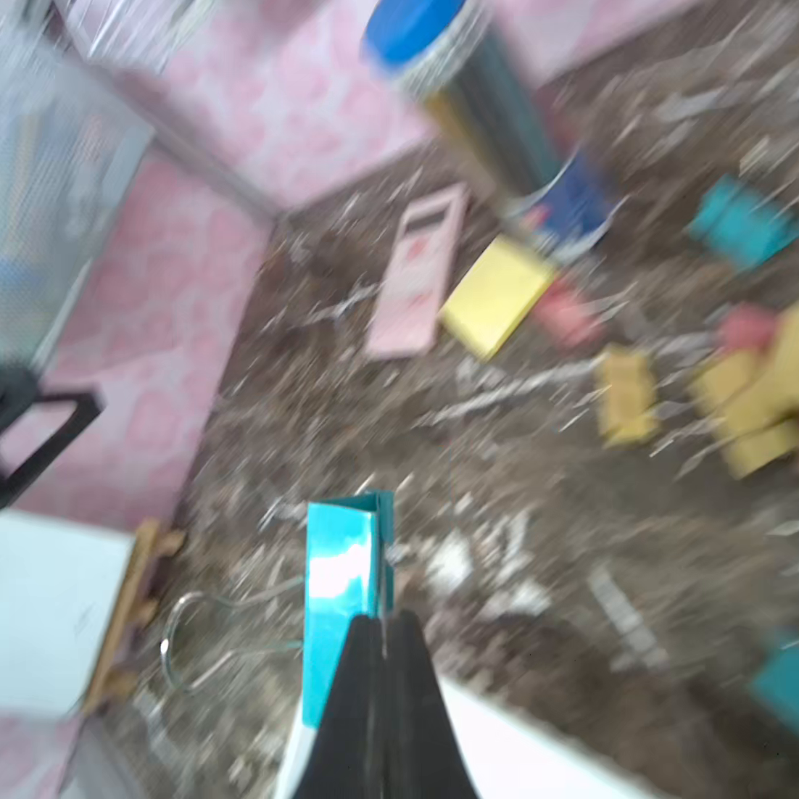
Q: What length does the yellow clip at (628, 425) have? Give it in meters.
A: Estimated 0.059 m.
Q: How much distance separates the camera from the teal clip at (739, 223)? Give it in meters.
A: Depth: 0.284 m.
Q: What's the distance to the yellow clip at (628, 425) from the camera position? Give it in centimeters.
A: The yellow clip at (628, 425) sits about 29.1 cm away.
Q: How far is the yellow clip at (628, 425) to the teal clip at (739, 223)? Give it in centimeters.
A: About 12.7 cm.
